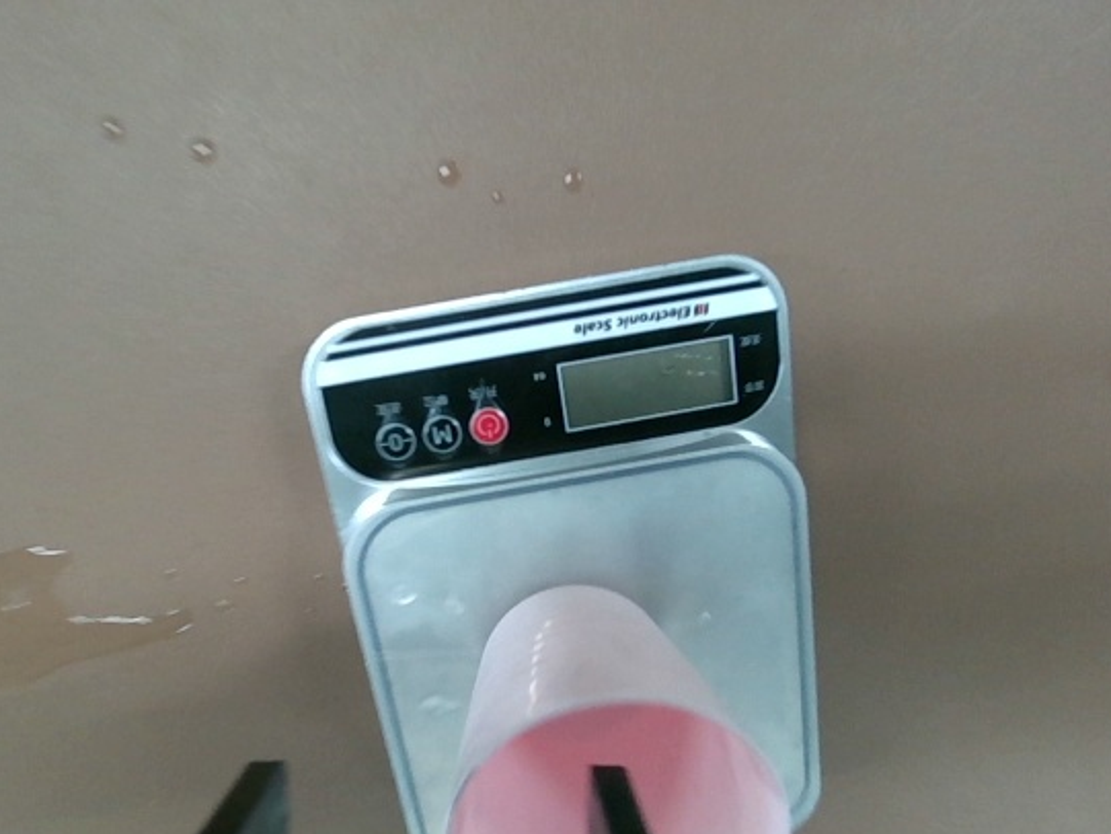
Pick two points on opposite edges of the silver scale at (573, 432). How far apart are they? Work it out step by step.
Real size ≈ 14.2 cm
Opposite edges: (353, 608), (806, 531)
Size in the image = √((806 − 353)² + (608 − 531)²) = 459 px
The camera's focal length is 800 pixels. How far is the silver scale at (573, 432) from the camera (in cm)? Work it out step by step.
Distance from the camera = focal length × real size / size in the image = 800 × 14.2 / 459 = 24.7 cm
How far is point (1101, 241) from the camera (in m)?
0.260
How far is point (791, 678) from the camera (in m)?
0.258
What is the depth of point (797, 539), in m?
0.244
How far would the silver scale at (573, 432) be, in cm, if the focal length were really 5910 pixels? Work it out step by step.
Distance from the camera = focal length × real size / size in the image = 5910 × 14.2 / 459 = 182.8 cm
